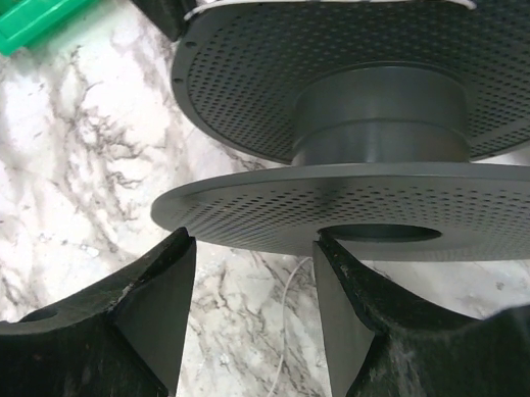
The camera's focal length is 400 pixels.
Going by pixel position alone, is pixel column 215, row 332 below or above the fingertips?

Pixel column 215, row 332 appears below the fingertips in the picture.

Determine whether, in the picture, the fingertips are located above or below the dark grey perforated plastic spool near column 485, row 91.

The fingertips appear below the dark grey perforated plastic spool near column 485, row 91 in the picture.

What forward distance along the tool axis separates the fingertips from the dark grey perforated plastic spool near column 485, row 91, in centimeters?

In the gripper's forward direction, the gap from the tips to the dark grey perforated plastic spool near column 485, row 91 measures 4.6 cm.

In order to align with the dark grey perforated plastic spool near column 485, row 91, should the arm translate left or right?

Measured against the claw, the dark grey perforated plastic spool near column 485, row 91 lies right.

